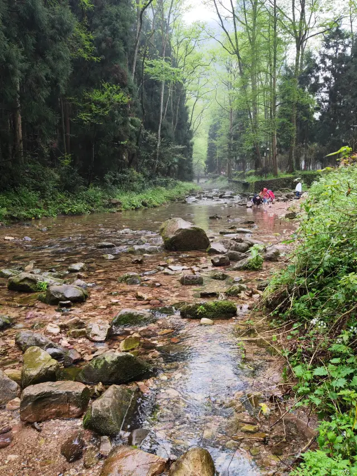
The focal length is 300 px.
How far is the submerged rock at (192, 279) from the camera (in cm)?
504.7
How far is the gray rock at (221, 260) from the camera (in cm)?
611.7
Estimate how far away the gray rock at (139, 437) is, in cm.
194.3
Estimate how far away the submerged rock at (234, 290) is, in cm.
442.4
